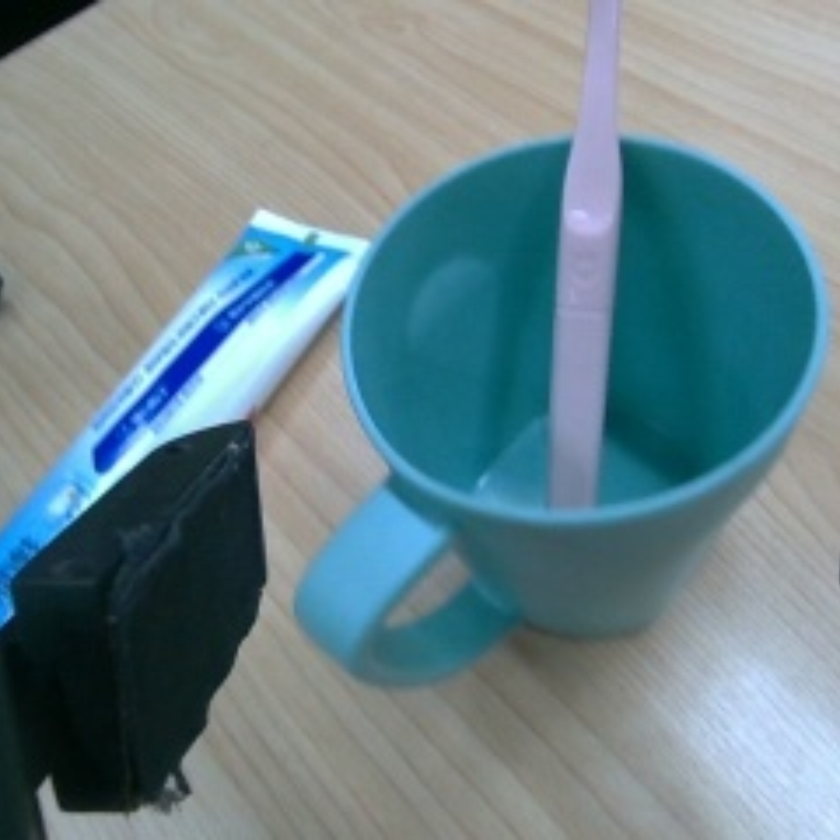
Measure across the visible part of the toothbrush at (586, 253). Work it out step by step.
Actual size ≈ 1.2 cm
Endpoints: (557, 252), (616, 256)
Apparent size = √((616 − 557)² + (256 − 252)²) = 59 px
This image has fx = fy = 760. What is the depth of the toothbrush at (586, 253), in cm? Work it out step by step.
Depth = focal length × actual size / apparent size = 760 × 1.2 / 59 = 15.5 cm
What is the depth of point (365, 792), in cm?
19.4
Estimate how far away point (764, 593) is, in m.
0.204
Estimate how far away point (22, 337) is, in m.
0.294
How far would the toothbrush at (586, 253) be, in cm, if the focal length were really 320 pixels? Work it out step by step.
Depth = focal length × actual size / apparent size = 320 × 1.2 / 59 = 6.5 cm
